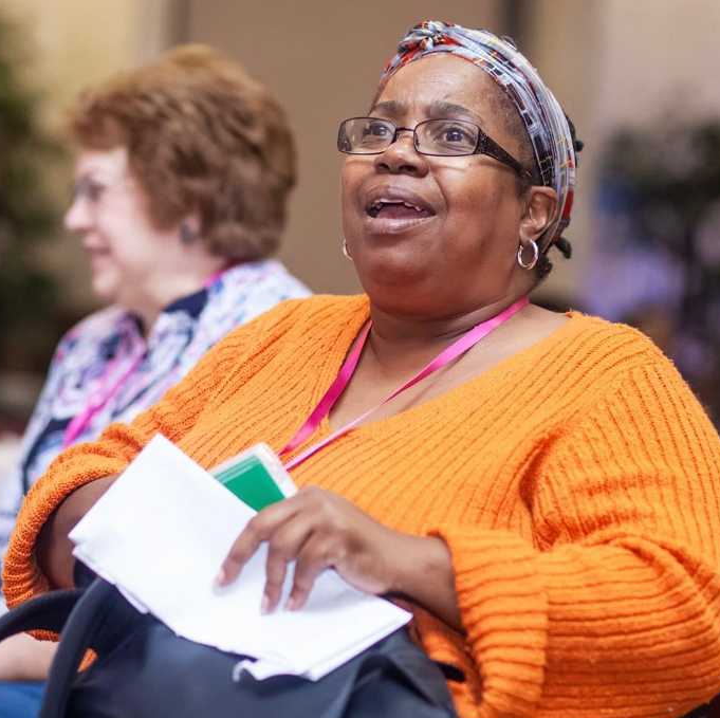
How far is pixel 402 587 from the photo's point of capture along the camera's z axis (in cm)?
144

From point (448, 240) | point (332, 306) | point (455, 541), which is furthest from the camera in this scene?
point (332, 306)

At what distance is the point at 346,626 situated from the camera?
1412mm

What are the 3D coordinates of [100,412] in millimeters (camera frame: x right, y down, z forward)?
(-517, 108, 2799)

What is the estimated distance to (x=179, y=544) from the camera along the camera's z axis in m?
1.47

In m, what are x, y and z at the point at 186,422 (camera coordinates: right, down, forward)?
(-0.26, 0.09, 2.06)

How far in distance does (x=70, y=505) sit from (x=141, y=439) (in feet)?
0.65

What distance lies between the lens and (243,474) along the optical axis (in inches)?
58.7

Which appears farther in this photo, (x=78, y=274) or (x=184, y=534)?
(x=78, y=274)

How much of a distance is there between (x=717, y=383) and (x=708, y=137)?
3.49 meters

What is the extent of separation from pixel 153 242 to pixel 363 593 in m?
1.66

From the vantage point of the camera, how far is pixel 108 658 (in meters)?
1.51

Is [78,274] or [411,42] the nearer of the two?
[411,42]

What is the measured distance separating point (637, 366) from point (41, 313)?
756cm

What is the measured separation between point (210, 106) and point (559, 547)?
1.66 meters

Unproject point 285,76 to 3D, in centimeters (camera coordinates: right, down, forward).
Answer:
(-39, -150, 742)

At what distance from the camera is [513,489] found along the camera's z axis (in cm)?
163

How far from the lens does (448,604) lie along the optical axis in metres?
1.45

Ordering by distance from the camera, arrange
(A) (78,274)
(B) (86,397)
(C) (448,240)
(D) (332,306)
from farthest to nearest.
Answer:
1. (A) (78,274)
2. (B) (86,397)
3. (D) (332,306)
4. (C) (448,240)

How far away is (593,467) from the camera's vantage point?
1.59 meters

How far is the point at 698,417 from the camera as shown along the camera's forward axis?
65.4 inches

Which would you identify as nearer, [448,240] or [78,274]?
[448,240]

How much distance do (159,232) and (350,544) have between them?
1669 mm
